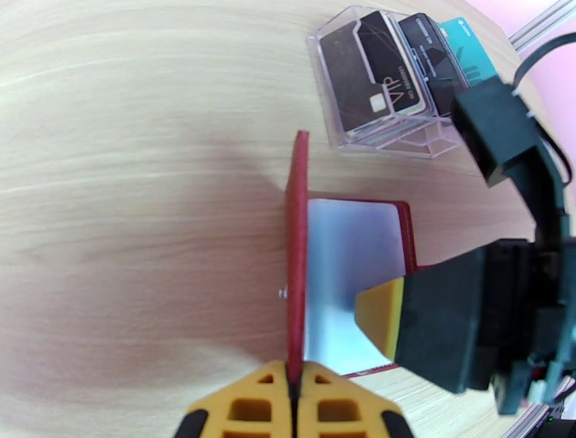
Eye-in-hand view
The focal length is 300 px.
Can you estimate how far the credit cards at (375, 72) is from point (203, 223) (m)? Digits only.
0.139

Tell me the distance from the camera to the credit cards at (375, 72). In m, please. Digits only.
0.168

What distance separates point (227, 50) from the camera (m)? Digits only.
0.181

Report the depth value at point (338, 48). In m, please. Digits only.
0.187

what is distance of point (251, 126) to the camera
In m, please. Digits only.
0.175

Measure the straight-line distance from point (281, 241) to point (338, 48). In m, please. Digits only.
0.142

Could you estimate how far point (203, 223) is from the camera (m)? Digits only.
0.154

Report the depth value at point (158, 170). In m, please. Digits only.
0.152

